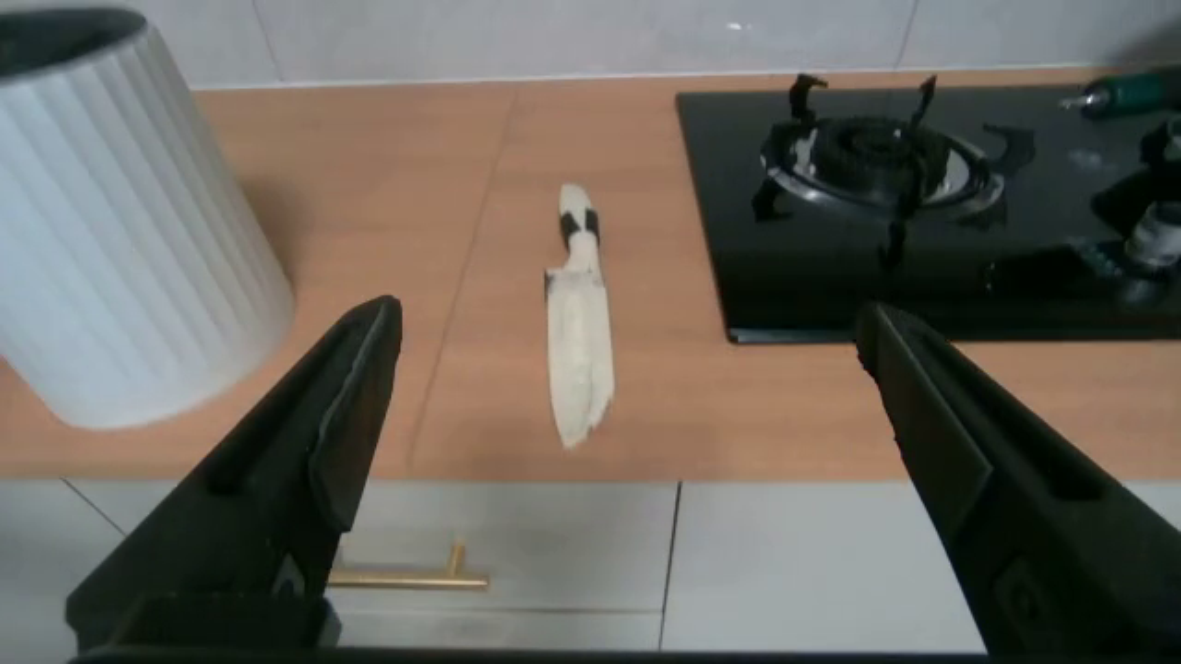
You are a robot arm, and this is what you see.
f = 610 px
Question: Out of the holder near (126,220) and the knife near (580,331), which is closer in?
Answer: the holder

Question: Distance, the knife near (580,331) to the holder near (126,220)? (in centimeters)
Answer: 25.7 cm

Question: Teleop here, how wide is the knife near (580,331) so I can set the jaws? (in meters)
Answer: 0.043 m

